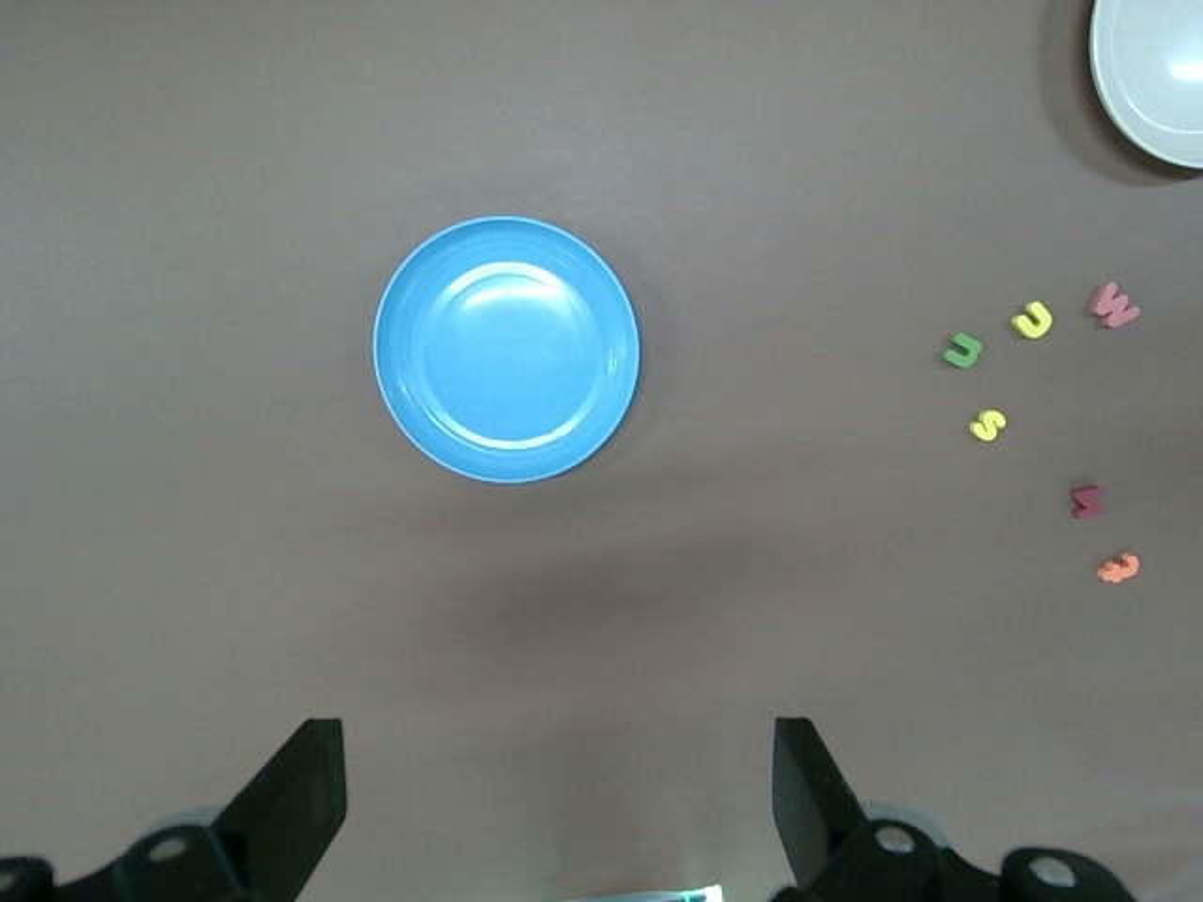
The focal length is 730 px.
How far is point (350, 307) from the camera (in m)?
0.558
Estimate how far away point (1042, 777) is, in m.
0.651
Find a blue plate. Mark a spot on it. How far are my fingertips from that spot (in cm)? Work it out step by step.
Where the fingertips would meet: pixel (561, 734), depth ≈ 16.4 cm
Blue plate: pixel (508, 337), depth ≈ 56.0 cm
Forward = object depth - fingertip depth = 56.0 - 16.4 = 39.6 cm
Right of the fingertips ≈ -6.6 cm
Down from the fingertips ≈ -15.6 cm
Total distance = sqrt(forward^2 + right^2 + down^2) = sqrt(39.6^2 + (-6.6)^2 + (-15.6)^2) = 43.1 cm
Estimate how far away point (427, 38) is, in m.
0.521
